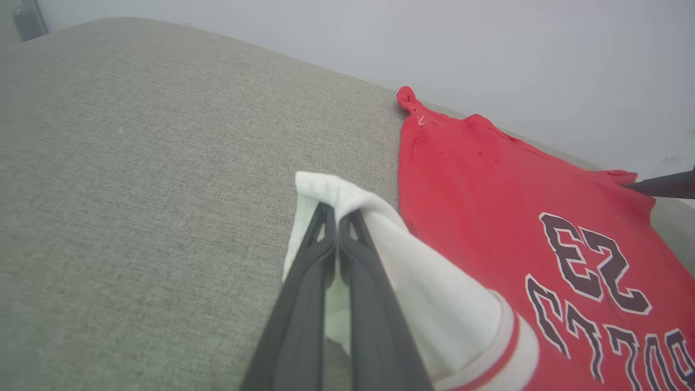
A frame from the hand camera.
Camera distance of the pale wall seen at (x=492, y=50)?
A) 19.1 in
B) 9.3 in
A)
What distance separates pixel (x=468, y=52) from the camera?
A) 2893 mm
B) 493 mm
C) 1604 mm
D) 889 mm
B)
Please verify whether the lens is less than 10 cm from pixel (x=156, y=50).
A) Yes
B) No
B)
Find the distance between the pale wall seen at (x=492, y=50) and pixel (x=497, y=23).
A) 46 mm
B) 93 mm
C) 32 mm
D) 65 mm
A)
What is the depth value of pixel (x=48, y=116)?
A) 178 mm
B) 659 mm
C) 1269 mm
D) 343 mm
A)
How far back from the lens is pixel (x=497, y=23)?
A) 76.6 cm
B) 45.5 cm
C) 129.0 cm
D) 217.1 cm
B)
